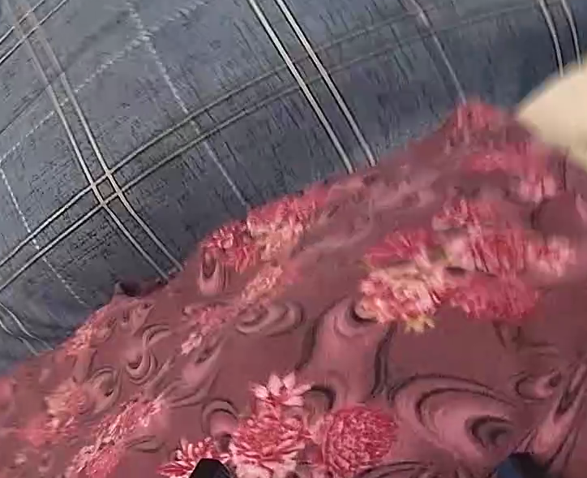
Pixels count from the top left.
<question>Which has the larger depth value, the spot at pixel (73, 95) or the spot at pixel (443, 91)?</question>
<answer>spot at pixel (73, 95)</answer>
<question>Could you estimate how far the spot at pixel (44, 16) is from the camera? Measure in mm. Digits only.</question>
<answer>317</answer>
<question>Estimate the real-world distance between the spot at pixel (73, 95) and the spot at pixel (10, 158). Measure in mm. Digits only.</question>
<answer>71</answer>
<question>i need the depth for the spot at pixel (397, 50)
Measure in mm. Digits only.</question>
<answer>296</answer>
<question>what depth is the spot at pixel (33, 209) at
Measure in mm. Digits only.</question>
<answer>355</answer>
